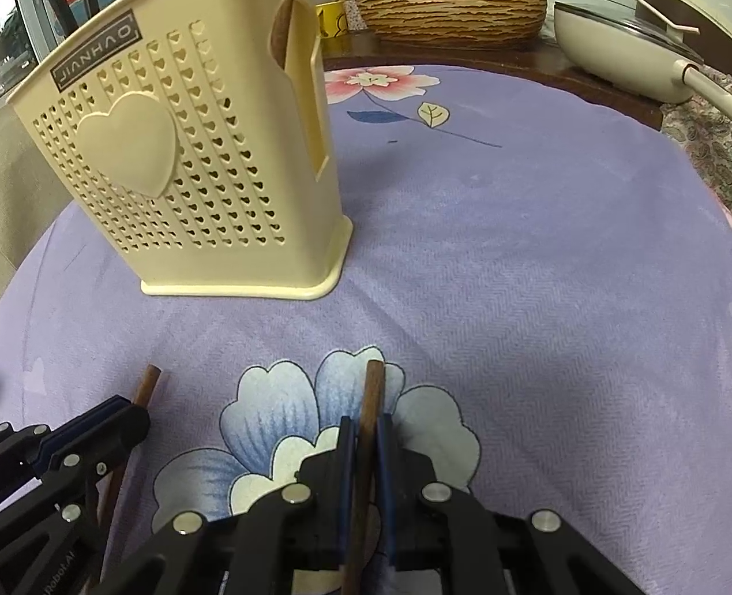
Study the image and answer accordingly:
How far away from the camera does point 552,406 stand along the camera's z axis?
11.5 centimetres

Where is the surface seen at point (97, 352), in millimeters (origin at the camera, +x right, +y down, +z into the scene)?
(-166, 29, 170)

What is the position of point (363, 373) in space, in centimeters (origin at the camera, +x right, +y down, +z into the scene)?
(-0.1, 3.0, 14.0)

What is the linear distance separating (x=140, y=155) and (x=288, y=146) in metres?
0.060

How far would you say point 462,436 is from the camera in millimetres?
116

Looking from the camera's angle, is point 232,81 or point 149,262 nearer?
point 232,81

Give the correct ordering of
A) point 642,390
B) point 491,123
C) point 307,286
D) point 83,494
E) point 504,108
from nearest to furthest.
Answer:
point 83,494 < point 642,390 < point 307,286 < point 491,123 < point 504,108

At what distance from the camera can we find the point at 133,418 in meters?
0.121

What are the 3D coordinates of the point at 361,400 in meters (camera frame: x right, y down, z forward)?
(-0.002, 0.039, 0.132)

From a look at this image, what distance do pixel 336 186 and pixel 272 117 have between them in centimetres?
7.5

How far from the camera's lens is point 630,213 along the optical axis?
0.174 m

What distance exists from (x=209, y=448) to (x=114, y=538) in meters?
0.070

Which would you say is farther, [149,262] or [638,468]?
[149,262]

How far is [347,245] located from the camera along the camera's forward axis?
0.614 feet

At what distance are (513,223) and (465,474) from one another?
0.444 feet

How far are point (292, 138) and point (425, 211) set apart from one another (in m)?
0.104

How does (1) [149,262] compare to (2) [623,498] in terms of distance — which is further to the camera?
(1) [149,262]

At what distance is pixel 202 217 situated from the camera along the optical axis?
142mm

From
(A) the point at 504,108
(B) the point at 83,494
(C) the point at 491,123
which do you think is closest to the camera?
(B) the point at 83,494

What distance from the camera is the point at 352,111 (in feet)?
1.025

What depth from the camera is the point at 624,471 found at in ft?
0.302

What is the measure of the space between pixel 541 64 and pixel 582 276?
517 millimetres

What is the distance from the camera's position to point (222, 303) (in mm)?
178
